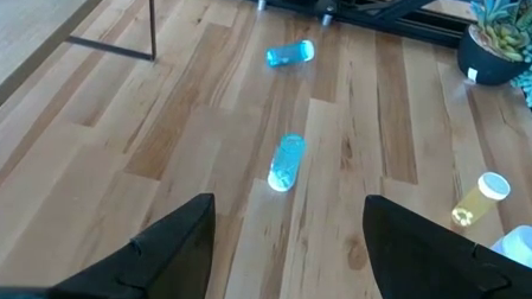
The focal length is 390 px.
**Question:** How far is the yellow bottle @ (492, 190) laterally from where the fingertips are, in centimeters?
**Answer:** 20.0 centimeters right or so.

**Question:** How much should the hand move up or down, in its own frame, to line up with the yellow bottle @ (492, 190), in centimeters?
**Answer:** Move 10.1 centimeters down.

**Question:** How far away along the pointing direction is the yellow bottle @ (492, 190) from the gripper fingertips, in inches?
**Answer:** 8.6 inches in the pointing direction.

